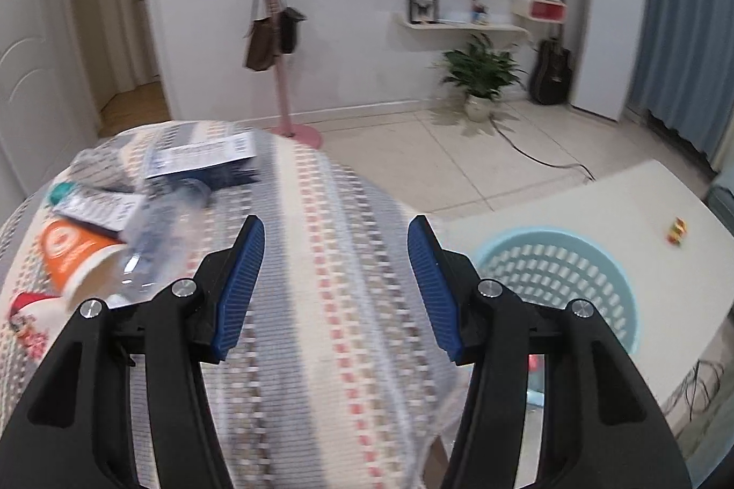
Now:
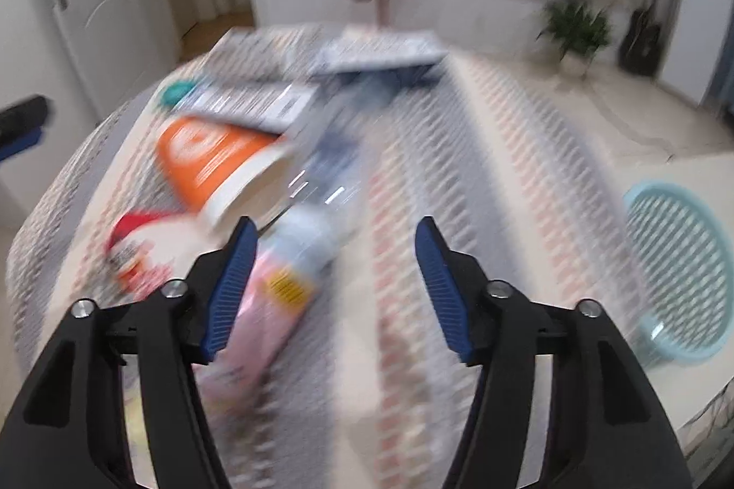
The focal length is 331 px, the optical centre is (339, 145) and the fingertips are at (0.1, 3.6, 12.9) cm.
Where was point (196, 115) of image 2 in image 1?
[65, 218]
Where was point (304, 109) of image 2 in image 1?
[132, 215]
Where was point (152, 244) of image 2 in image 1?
[34, 317]
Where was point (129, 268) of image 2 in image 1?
[23, 332]
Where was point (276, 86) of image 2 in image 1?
[118, 196]
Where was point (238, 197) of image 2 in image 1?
[81, 285]
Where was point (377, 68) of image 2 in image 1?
[198, 168]
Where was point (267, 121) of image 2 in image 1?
[109, 224]
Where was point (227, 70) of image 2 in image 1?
[87, 181]
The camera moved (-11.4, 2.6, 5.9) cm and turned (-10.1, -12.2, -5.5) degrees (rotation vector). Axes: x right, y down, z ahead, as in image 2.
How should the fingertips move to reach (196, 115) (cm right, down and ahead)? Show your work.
In image 1: (65, 218)
Lens distortion: too large to triangulate
Depth by eye ≈ 26.8 cm
Right of the camera ≈ -12.5 cm
Down from the camera ≈ -2.6 cm
Offset = (right, down, depth) - fingertips = (-12.5, -2.6, 26.8) - (0.1, 3.6, 12.9) = (-12.6, -6.2, 13.9) cm
Between the fingers? no
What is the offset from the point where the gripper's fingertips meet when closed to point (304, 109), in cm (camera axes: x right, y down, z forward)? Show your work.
In image 1: (132, 215)
Lens distortion: too large to triangulate
Depth by eye ≈ 25.6 cm
Right of the camera = (x - centre x) * depth / focal length = (304 - 339) * 25.6 / 331 = -2.7 cm
Down from the camera = (y - centre y) * depth / focal length = (109 - 145) * 25.6 / 331 = -2.8 cm
Offset = (right, down, depth) - fingertips = (-2.7, -2.8, 25.6) - (0.1, 3.6, 12.9) = (-2.8, -6.4, 12.7) cm
Between the fingers? no
